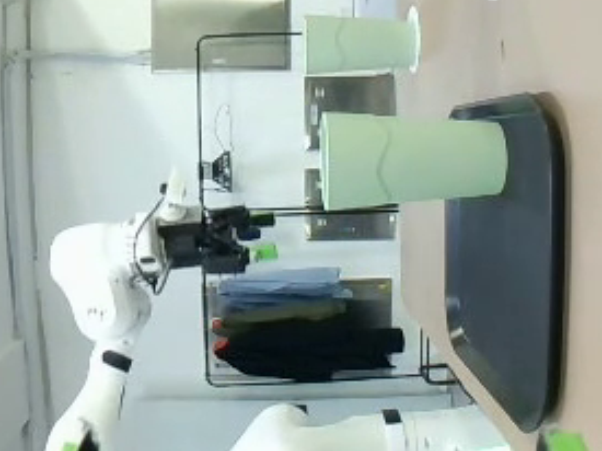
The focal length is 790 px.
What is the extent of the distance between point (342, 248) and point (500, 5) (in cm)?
372.4

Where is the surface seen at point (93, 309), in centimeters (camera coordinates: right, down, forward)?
(-30.3, 12.2, 112.5)

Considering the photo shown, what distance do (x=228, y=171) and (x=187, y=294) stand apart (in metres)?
0.73

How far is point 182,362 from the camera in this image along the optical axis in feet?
14.74

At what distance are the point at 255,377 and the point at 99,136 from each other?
1622mm

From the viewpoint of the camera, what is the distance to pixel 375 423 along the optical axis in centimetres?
111.4

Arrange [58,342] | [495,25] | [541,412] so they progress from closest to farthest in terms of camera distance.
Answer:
[541,412], [495,25], [58,342]

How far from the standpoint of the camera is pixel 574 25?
0.51m

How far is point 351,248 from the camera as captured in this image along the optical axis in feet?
14.40

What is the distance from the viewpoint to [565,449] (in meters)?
0.12

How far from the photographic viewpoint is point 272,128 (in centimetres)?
433.4

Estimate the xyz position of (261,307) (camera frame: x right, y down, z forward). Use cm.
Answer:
(-21.9, 45.5, 438.6)

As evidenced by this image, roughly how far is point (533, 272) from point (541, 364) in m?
0.07

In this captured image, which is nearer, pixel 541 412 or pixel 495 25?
pixel 541 412

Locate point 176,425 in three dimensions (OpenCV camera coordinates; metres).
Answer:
(-0.735, 1.175, 4.530)

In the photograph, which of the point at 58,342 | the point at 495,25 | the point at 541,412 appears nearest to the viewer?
the point at 541,412

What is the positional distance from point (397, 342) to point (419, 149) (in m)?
3.84

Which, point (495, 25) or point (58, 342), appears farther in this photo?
point (58, 342)

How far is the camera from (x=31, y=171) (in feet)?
14.36

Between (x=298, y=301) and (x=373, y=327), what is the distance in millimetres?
442

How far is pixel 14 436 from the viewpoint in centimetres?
418.8

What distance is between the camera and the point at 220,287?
4.37 metres
